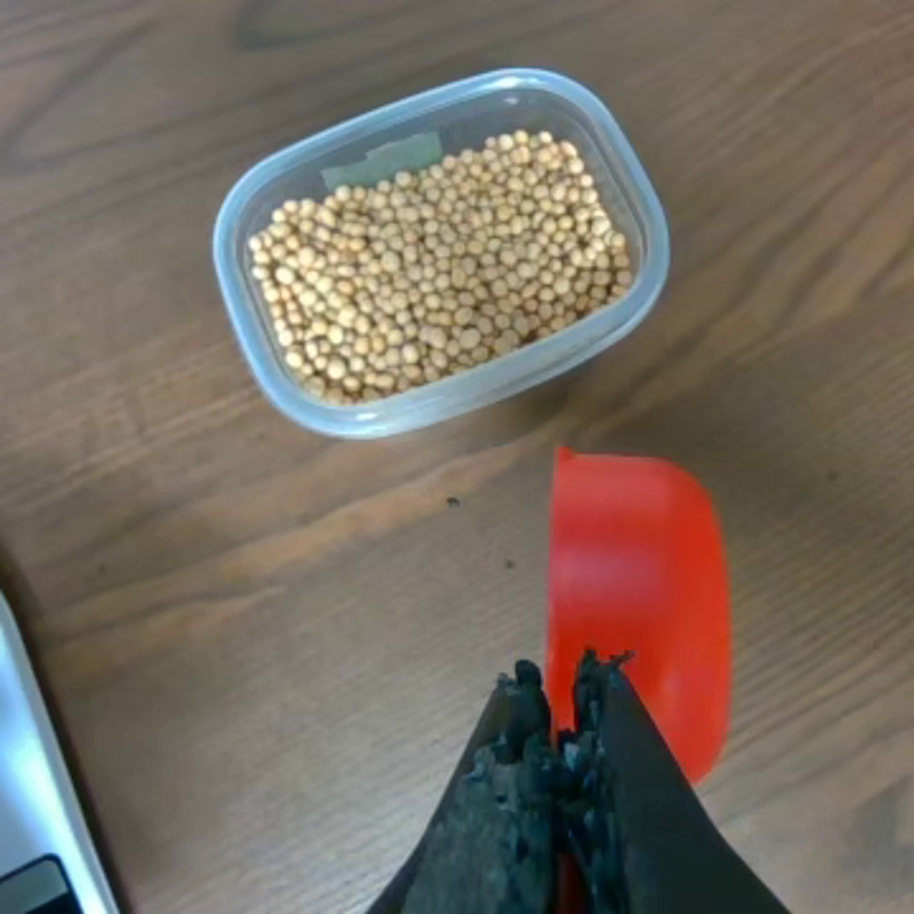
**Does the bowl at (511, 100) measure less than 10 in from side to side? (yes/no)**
Yes.

